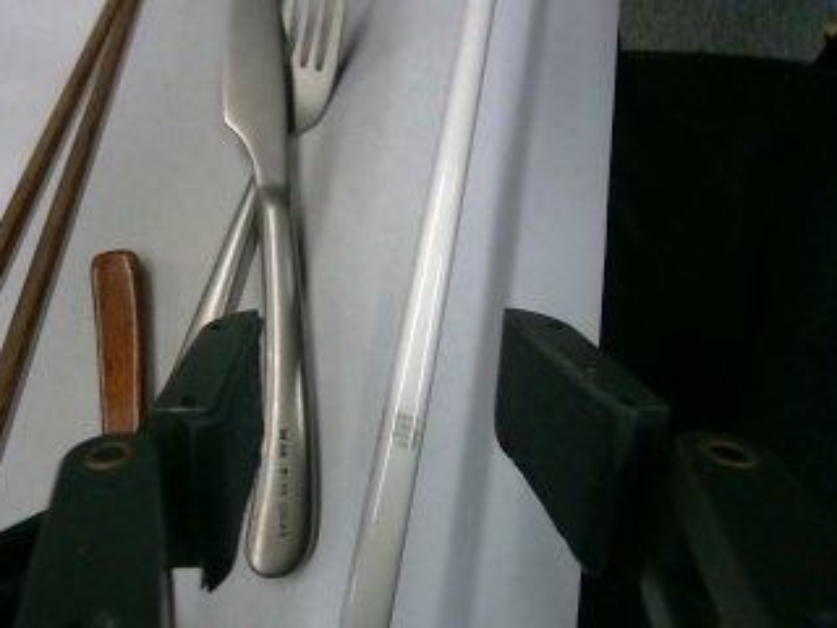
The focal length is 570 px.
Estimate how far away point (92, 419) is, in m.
0.17
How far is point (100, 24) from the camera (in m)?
0.21
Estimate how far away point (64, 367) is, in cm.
17.6
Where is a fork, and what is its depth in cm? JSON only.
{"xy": [312, 51], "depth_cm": 19.8}
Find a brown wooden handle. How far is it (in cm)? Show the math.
Pixel: (116, 336)
Endpoints: (98, 342), (145, 339)
Apparent size = √((145 − 98)² + (342 − 339)²) = 47 px
Physical size ≈ 1.4 cm
Distance from the camera = focal length × physical size ÷ apparent size = 570 × 1.4 ÷ 47 = 17.0 cm
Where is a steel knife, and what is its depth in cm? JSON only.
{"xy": [270, 276], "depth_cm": 17.3}
